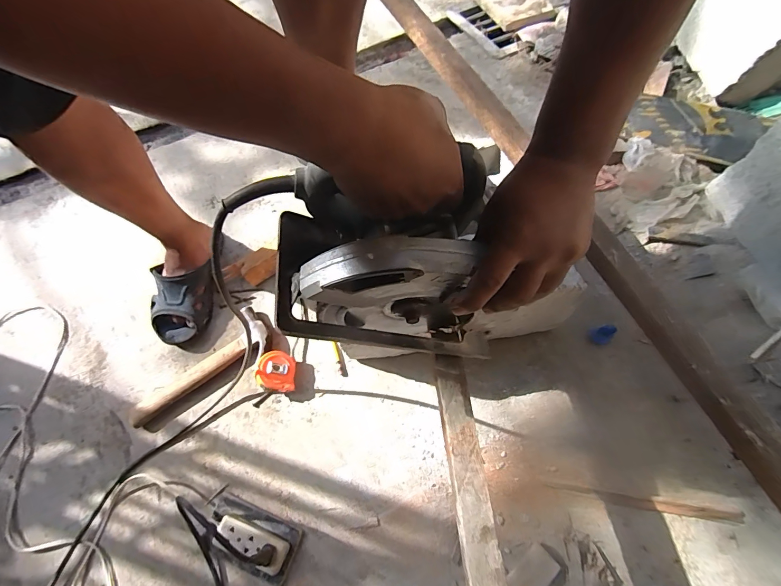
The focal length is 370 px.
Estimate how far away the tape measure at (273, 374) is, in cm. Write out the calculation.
Edge pixels: (275, 350), (275, 391)
True span: about 7.6 cm
Span in pixels = 391 - 350 = 41 px
Depth = focal length * true span / span in pixels = 370 * 7.6 / 41 = 68.6 cm
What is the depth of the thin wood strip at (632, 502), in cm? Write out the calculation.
Edge pixels: (545, 486), (744, 518)
True span: about 31.5 cm
Span in pixels = sqrt((744 - 545)^2 + (518 - 486)^2) = 202 px
Depth = focal length * true span / span in pixels = 370 * 31.5 / 202 = 57.7 cm
